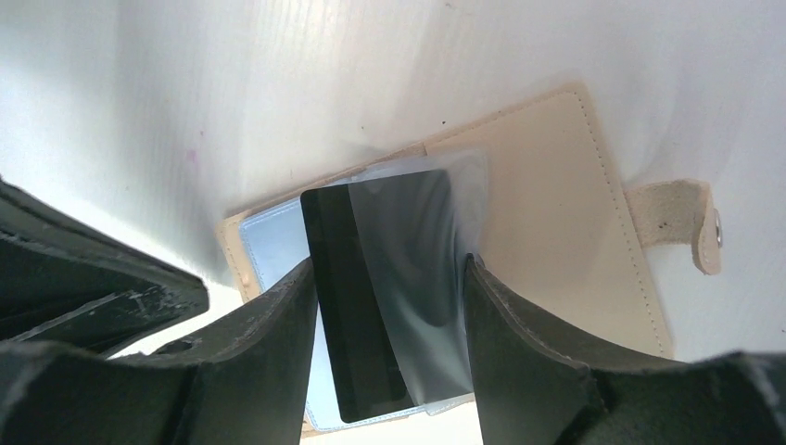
The arm's lateral step to align the jaws with the holder at pixel [548, 203] is 0.06 meters to the right.
Measured from the camera, the holder at pixel [548, 203] is 0.14 meters away.
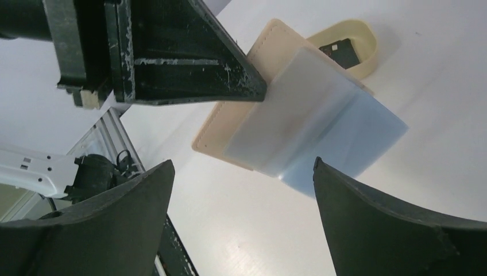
The arm's lateral step to align the jaws with the thin light blue credit cards at pixel [339, 132] is 0.07 meters to the right.
Measured from the camera, the thin light blue credit cards at pixel [339, 132] is 0.18 meters away.
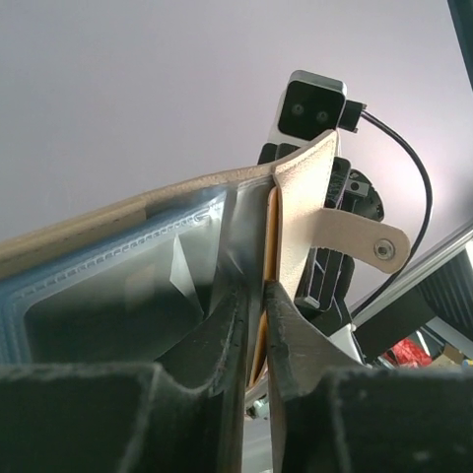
The arm's lateral step to align the jaws with the card holder at pixel [88, 222] is 0.04 meters to the left.
Measured from the camera, the card holder at pixel [88, 222] is 0.09 meters away.
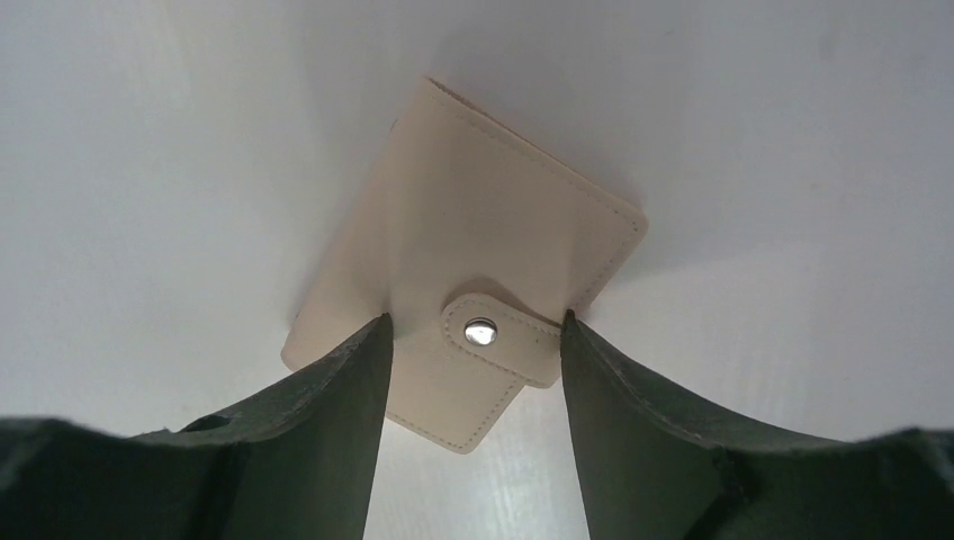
Measured from the camera, the tan card holder at pixel [473, 225] is 0.14 meters away.
